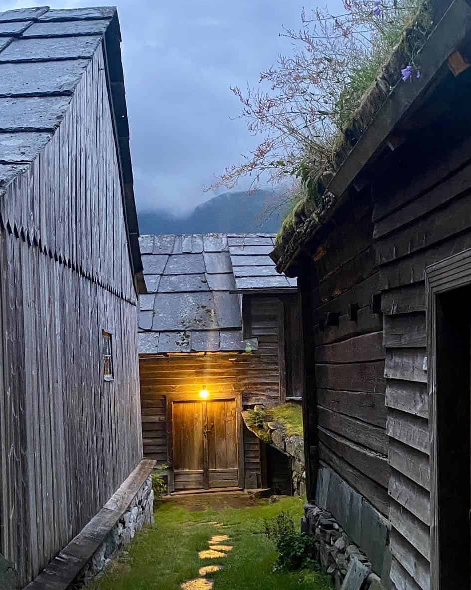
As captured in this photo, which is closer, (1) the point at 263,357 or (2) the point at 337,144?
(2) the point at 337,144

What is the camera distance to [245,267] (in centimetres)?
1799

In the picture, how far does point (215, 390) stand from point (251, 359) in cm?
120

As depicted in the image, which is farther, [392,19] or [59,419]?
[59,419]

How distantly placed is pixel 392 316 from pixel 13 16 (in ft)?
22.4

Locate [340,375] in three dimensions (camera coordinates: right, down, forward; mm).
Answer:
(1081, 830, 7065)

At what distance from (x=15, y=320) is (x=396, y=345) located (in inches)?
119

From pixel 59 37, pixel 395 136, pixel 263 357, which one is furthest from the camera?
pixel 263 357

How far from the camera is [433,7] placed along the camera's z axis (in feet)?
9.66

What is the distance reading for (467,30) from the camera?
2636 mm

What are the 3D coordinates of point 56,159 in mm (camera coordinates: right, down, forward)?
(-1820, -1357, 7069)

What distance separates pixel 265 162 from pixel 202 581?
4849 millimetres

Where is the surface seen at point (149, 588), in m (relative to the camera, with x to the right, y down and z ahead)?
(-0.96, 3.27, 7.40)

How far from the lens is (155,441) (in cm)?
1700

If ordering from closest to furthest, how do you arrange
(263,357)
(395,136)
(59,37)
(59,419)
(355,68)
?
(395,136), (355,68), (59,419), (59,37), (263,357)

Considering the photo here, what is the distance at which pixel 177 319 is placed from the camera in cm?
1738

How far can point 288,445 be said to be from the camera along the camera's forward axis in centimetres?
1186

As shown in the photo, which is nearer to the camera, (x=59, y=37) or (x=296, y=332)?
(x=59, y=37)

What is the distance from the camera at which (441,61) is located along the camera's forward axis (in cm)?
287

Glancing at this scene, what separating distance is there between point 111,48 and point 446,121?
714 cm

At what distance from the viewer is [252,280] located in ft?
56.0

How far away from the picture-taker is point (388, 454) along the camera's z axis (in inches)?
199

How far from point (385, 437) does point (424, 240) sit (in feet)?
5.91
